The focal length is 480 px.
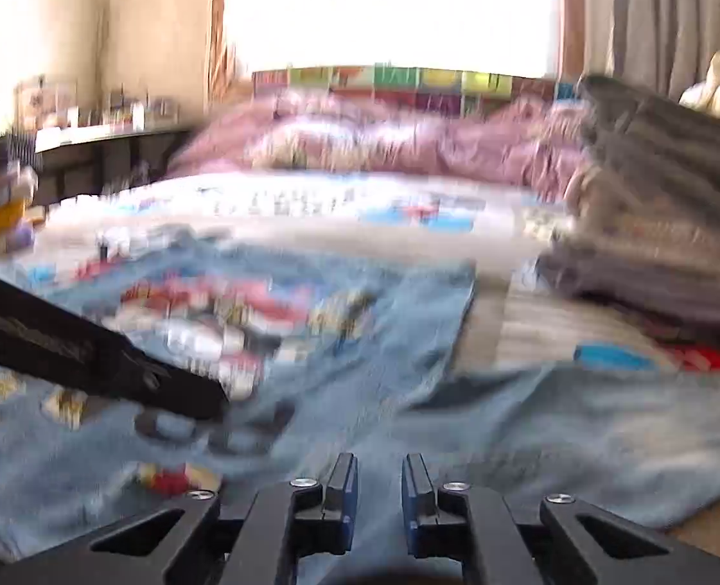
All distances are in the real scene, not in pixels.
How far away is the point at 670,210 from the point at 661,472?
0.957ft

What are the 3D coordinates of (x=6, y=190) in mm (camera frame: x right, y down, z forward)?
(-503, -163, 534)

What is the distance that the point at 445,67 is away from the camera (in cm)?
161.8

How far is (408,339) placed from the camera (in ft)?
0.952

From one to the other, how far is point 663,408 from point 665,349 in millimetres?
115

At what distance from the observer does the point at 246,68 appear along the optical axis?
6.263 ft

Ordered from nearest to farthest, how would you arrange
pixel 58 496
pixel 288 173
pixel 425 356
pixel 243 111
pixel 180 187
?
pixel 58 496, pixel 425 356, pixel 180 187, pixel 288 173, pixel 243 111

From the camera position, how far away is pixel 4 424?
0.642 feet

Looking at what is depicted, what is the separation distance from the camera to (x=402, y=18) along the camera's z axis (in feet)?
5.626

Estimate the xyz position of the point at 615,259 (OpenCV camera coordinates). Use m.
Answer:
(0.236, -0.036, 0.400)

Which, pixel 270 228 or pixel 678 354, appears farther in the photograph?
pixel 270 228

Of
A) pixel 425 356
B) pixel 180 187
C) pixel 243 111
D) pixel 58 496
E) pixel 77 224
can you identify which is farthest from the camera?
pixel 243 111

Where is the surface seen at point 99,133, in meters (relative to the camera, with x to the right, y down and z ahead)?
(-0.984, -0.630, 1.555)

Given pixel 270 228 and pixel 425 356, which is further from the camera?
pixel 270 228

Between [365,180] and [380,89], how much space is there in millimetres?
703

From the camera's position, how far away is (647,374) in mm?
255

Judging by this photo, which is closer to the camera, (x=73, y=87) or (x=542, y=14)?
(x=542, y=14)

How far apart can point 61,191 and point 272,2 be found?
1.305 metres

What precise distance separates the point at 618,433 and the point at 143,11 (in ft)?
8.348

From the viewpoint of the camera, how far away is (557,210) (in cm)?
90.3

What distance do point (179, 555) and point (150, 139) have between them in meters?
2.321

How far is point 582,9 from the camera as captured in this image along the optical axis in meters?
1.420

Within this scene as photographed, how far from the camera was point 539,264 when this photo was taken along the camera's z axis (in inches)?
17.58
